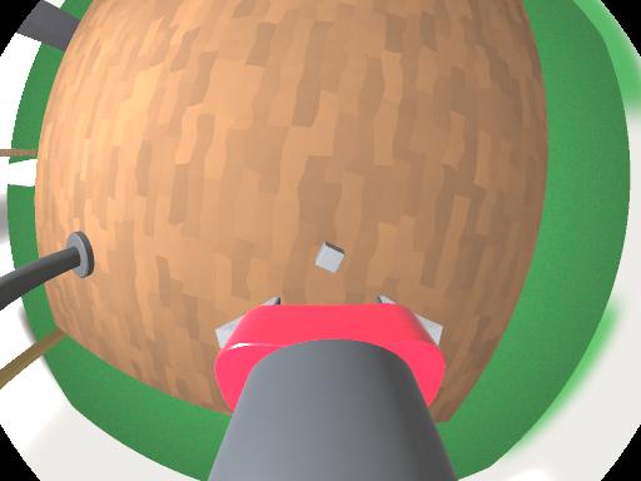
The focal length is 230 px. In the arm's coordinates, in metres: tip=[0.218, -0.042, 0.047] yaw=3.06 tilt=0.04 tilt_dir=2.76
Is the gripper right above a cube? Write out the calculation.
Cube: at (329, 257)
Spot straight below the gripper: (324, 264)
Gap right in the image ≈ 0.006 m
Gap up in the image ≈ 0.009 m
Image right, in the arm's axes = (cos(yaw), sin(yaw)) = (cos(3.06), sin(3.06)) = (-0.997, 0.082)
Image up, in the arm's axes = (-sin(yaw), cos(yaw)) = (-0.082, -0.997)
Move = gap right * image right + gap up * image up = 0.006 * (-0.997, 0.082) + 0.009 * (-0.082, -0.997) = (-0.007, -0.008) m
New position = tip + move = (0.218, -0.042) + (-0.007, -0.008) = (0.211, -0.050) m
Distance to move = sqrt((-0.007)^2 + (-0.008)^2) = 0.011 m
Lined up (within 0.02 m)? 0.011 < 0.02, so yes
